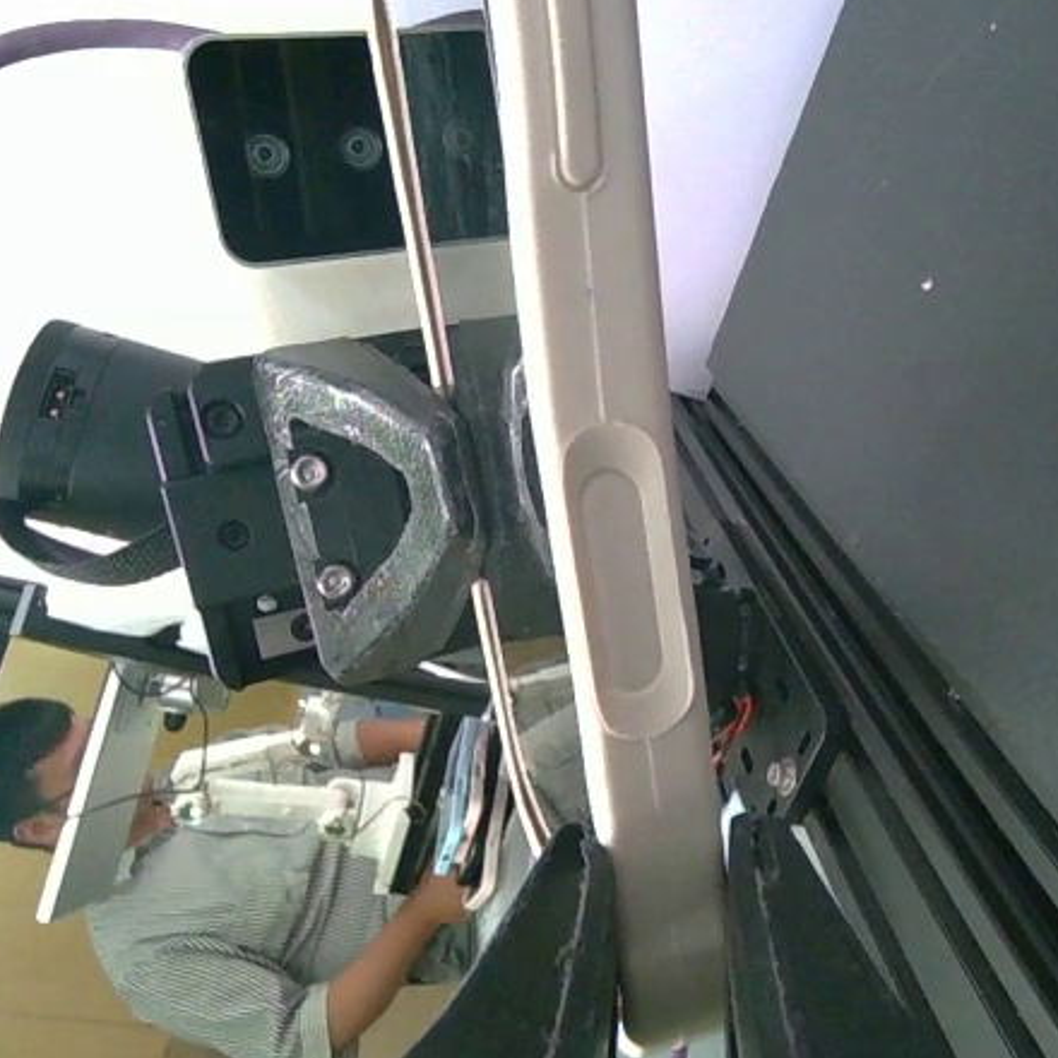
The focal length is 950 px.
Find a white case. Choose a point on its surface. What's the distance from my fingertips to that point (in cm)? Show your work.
Where the fingertips would meet: pixel (669, 869), depth ~ 9.6 cm
White case: pixel (563, 20), depth ~ 7.2 cm
Forward = object depth - fingertip depth = 7.2 - 9.6 = -2.4 cm
Right of the fingertips ~ -0.9 cm
Down from the fingertips ~ -7.3 cm
Distance = sqrt(forward**2 + right**2 + down**2) = sqrt((-2.4)**2 + (-0.9)**2 + (-7.3)**2) = 7.7 cm
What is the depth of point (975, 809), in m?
0.298
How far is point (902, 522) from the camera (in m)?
0.374
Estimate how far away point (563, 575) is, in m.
0.081
